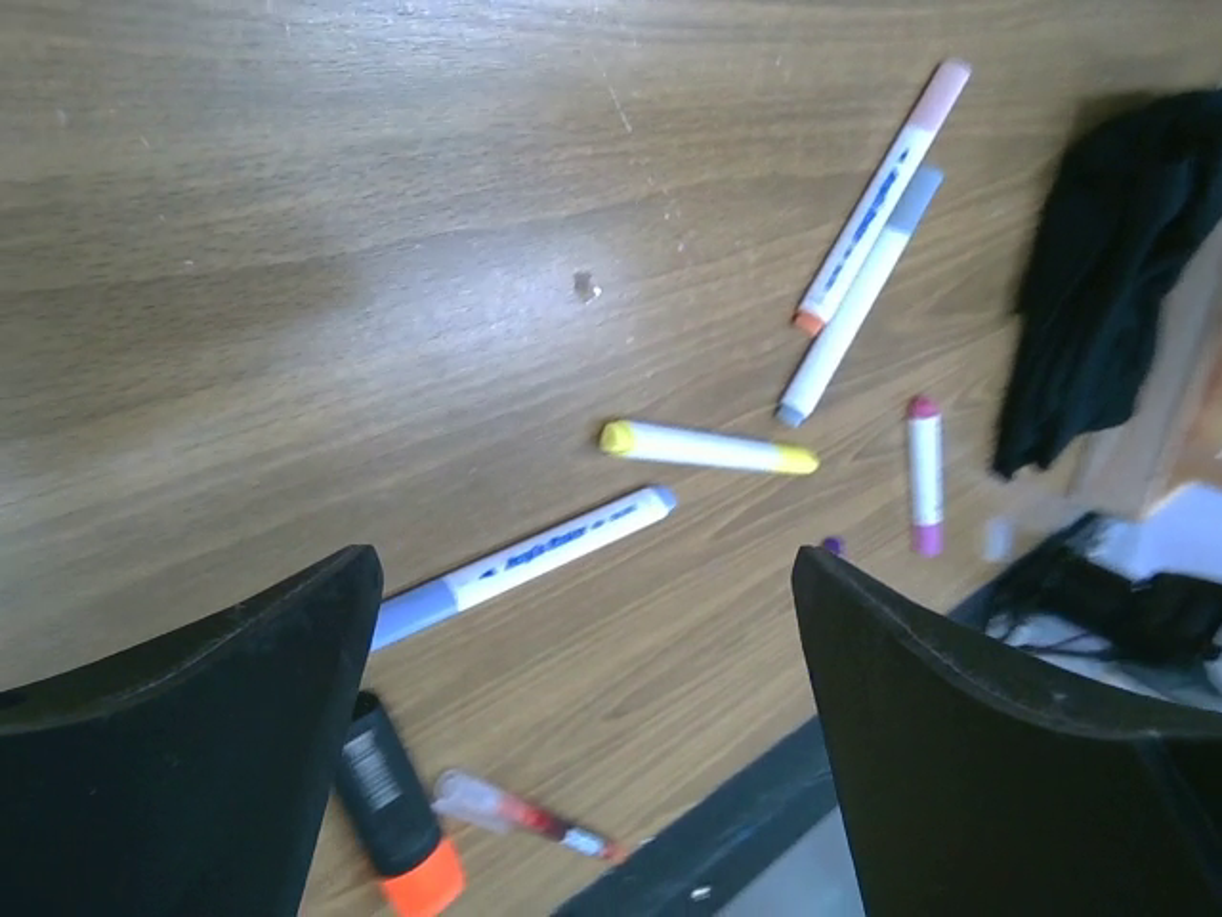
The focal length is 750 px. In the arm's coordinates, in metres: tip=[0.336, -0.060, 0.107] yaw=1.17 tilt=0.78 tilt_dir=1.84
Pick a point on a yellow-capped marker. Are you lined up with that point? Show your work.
Yellow-capped marker: at (625, 438)
Spot straight below the gripper: (403, 433)
Offset right in the picture ≈ 0.076 m
Offset up in the picture ≈ -0.019 m
Picture right, in the arm's axes = (cos(yaw), sin(yaw)) = (cos(1.17), sin(1.17)) = (0.390, 0.921)
Picture up, in the arm's axes = (-sin(yaw), cos(yaw)) = (-0.921, 0.390)
Move = offset right * picture right + offset up * picture up = 0.076 * (0.390, 0.921) + (-0.019) * (-0.921, 0.390) = (0.047, 0.063) m
Target = tip + move = (0.336, -0.060) + (0.047, 0.063) = (0.383, 0.003) m
Length of the move = sqrt(0.047^2 + 0.063^2) = 0.079 m
Lined up (within 0.02 m)? 0.079 >= 0.02, so no
